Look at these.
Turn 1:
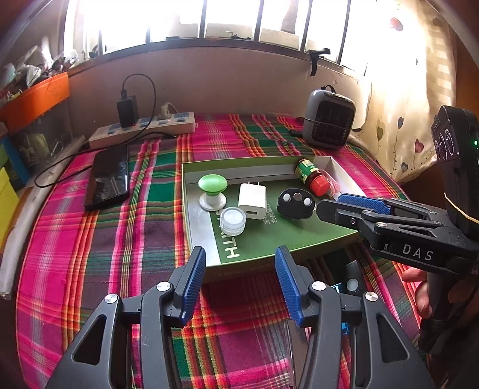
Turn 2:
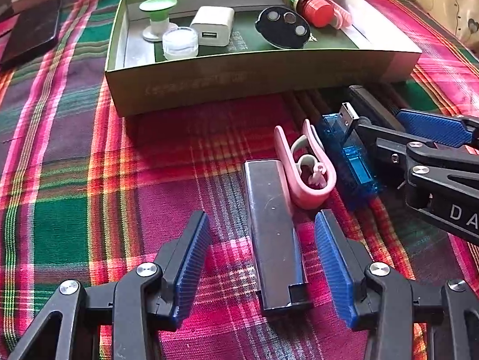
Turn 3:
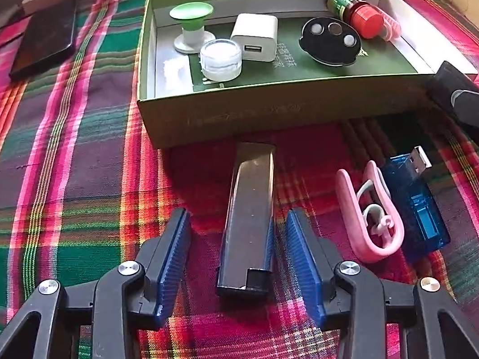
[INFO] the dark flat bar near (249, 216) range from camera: 0.114 metres
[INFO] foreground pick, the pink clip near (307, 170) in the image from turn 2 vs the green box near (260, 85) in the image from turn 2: the pink clip
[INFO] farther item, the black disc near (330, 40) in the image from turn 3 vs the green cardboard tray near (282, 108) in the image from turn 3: the black disc
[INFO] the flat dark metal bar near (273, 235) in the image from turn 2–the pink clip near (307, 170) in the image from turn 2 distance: 0.043 metres
